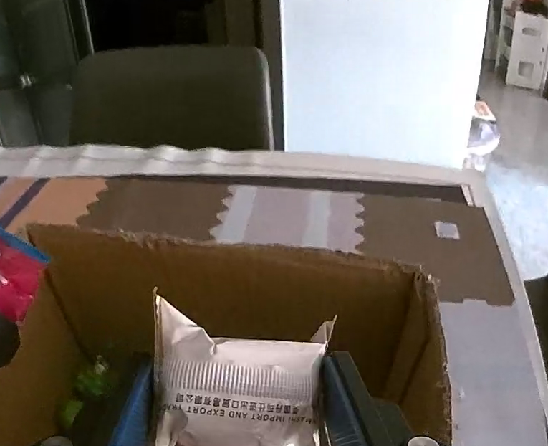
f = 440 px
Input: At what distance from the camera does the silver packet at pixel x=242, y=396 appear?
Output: 4.1 inches
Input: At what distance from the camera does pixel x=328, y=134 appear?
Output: 54.8 inches
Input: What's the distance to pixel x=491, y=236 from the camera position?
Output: 18.0 inches
